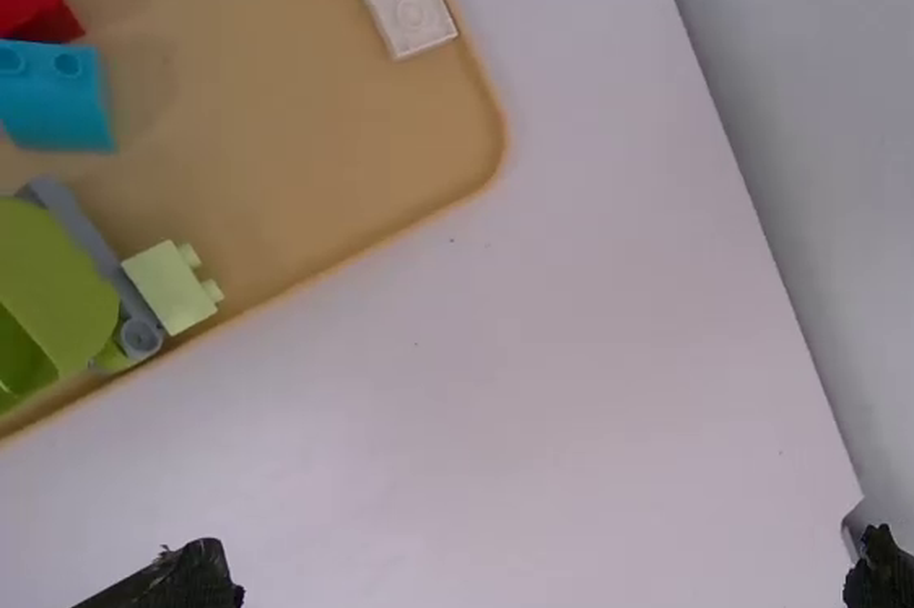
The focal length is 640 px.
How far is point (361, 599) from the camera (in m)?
0.314
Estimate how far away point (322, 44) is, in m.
0.283
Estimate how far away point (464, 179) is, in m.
0.315
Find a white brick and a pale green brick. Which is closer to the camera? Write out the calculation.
White brick: pixel (402, 2), depth ~ 28.6 cm
Pale green brick: pixel (171, 286), depth ~ 23.9 cm
Compare the depths: 23.9 < 28.6
Closer to the camera: pale green brick
